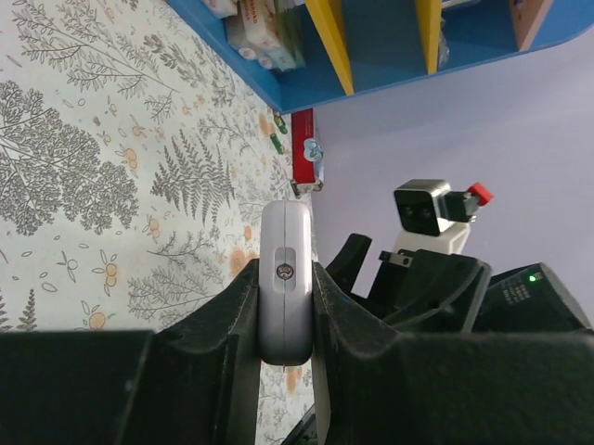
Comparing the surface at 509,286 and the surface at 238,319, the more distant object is the surface at 509,286.
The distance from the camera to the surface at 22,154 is 20.9 cm.
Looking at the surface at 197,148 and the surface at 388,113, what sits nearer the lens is the surface at 197,148.
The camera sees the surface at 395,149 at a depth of 81.2 cm.
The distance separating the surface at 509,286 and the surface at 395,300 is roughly 9.1 cm.
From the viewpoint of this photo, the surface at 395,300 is 29.1 cm away.
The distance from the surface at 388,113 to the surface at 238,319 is 82.6 cm.
